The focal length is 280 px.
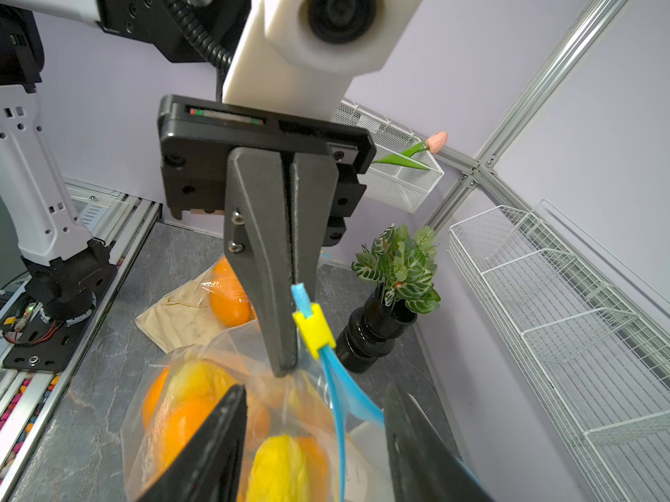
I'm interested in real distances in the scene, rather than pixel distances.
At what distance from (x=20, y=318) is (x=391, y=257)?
591 mm

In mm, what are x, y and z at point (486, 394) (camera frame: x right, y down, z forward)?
(317, 283, 632)

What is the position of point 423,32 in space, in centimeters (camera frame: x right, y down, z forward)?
(17.1, -40.2, 56.2)

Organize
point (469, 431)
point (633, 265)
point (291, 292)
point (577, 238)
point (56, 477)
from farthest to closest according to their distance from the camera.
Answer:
point (469, 431), point (577, 238), point (633, 265), point (56, 477), point (291, 292)

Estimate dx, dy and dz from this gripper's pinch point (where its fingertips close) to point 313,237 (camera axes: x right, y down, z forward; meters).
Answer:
(-0.001, -0.053, 0.012)

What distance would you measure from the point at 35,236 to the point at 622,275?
2.722 feet

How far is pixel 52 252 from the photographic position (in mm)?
326

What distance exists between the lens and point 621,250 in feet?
1.60

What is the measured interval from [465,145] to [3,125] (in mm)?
824

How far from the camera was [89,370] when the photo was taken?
40.4cm

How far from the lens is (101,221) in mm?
576

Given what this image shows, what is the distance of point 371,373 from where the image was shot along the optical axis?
0.64 meters

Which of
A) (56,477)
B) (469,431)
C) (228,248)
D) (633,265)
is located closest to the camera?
(228,248)

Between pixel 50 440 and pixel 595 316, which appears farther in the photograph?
pixel 595 316

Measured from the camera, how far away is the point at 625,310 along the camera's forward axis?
458 mm

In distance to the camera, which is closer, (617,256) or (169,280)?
(617,256)

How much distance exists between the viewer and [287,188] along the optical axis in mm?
115

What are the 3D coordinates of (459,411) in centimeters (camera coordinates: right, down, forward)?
(28.0, 34.1, 67.5)

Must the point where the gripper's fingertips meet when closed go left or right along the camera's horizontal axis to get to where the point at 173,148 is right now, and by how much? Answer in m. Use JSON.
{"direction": "left", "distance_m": 0.054}

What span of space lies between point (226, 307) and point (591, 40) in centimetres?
88.3

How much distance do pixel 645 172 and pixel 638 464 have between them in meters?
0.40

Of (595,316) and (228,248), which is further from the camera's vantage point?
(595,316)

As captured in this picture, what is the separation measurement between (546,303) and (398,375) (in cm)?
32.3

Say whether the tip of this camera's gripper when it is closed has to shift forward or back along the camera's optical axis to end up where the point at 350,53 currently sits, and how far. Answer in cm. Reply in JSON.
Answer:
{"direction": "back", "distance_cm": 1.8}

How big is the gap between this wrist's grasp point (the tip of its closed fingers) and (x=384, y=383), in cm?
59.7

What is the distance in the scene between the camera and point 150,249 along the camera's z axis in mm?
593

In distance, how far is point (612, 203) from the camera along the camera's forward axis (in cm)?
51.4
